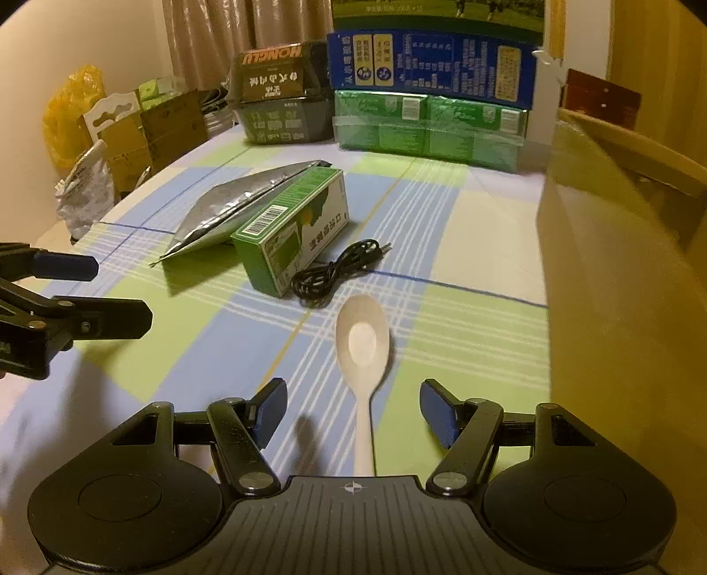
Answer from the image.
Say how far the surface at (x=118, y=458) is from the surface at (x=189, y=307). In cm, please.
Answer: Estimated: 21.9 cm.
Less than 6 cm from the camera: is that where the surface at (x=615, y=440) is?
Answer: no
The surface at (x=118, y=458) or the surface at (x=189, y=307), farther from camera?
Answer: The surface at (x=189, y=307) is the farther one.
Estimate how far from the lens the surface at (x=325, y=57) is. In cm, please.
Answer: 39.6 cm, roughly.
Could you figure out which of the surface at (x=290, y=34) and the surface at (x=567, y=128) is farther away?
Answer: Looks like the surface at (x=290, y=34).
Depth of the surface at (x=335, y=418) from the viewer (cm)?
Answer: 18.0 cm from the camera.
